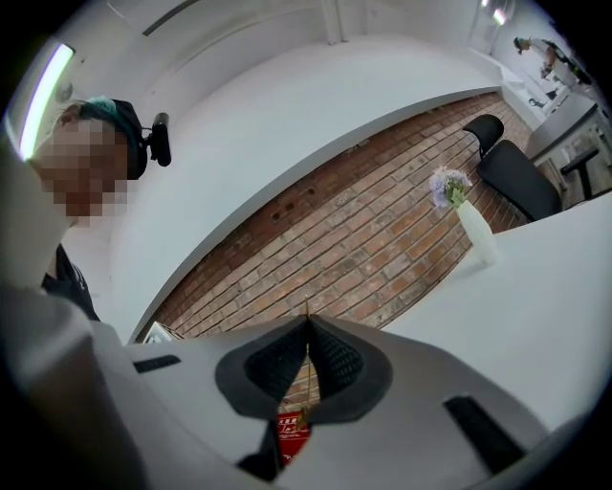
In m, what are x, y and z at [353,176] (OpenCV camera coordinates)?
(0.206, -0.304, 0.603)

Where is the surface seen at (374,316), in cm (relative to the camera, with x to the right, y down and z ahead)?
(25.4, 27.7, 48.9)

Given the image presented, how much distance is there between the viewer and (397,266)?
19.76 inches

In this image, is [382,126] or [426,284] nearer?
[426,284]

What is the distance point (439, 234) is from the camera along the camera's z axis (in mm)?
478

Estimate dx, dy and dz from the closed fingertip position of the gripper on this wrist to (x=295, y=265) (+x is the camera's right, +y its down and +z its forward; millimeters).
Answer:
(-46, 38, 488)

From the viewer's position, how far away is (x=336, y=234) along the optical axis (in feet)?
1.895

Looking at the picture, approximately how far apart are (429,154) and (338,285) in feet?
2.619

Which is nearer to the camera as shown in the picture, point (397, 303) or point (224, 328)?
point (397, 303)

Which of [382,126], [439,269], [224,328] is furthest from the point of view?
[224,328]

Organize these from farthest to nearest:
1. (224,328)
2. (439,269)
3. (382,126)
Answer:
1. (224,328)
2. (382,126)
3. (439,269)

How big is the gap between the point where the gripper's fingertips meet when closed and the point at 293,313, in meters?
0.515

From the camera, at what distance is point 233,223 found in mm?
604

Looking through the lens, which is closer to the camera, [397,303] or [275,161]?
[397,303]

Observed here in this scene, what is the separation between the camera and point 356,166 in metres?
0.608

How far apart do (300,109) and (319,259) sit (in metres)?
0.738

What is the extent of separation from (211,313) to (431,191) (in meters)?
1.245

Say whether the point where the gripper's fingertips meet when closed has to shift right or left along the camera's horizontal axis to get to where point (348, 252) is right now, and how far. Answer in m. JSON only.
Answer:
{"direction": "right", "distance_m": 0.167}

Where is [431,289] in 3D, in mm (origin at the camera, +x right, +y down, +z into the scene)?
(487, 180, 451)

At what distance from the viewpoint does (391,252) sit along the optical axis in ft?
1.694

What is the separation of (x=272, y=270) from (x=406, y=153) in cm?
85.7

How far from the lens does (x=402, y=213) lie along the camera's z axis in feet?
1.740

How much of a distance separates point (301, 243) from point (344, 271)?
0.209m

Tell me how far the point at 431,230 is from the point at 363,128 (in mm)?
517

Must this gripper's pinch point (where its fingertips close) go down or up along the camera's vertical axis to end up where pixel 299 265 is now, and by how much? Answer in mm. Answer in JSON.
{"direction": "down", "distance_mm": 37}

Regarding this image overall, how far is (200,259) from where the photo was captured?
65.8 cm

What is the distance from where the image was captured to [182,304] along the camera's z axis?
28.28 inches
